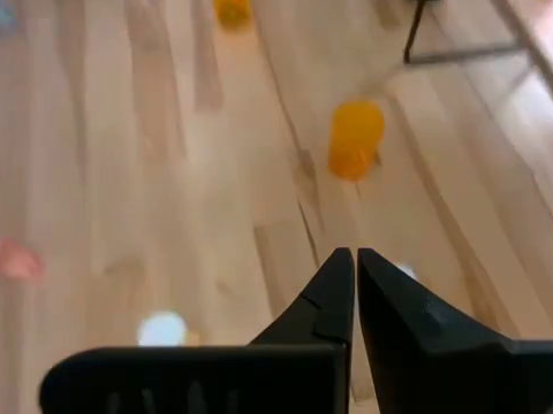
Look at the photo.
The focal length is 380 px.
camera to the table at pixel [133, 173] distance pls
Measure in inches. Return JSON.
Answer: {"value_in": 13}
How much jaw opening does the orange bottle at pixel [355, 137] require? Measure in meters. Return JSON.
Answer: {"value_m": 0.04}
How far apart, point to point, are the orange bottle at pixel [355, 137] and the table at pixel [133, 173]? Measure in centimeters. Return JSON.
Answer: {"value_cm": 20}
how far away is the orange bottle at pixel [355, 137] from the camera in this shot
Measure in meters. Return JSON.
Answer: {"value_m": 0.31}
